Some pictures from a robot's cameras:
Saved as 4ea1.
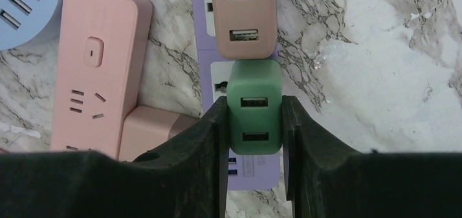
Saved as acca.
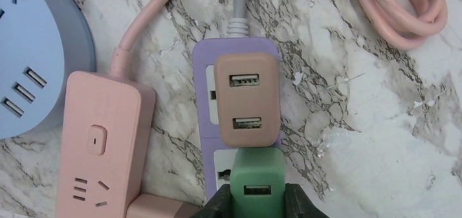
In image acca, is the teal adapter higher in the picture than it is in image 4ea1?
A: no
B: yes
A
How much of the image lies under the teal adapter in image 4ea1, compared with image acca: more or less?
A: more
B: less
A
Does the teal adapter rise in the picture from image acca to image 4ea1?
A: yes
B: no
A
